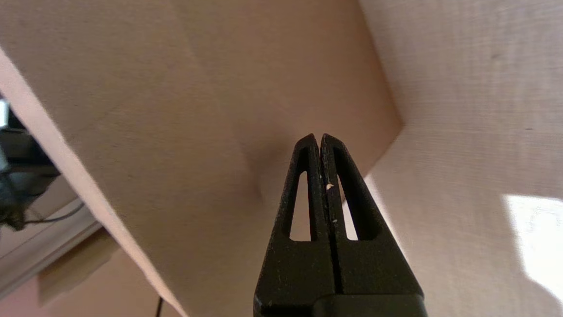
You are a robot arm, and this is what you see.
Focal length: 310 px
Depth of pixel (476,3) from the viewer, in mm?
Close to 128 millimetres.
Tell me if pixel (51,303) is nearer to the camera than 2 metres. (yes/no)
Yes.
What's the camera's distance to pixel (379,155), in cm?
Depth: 17.3 centimetres.
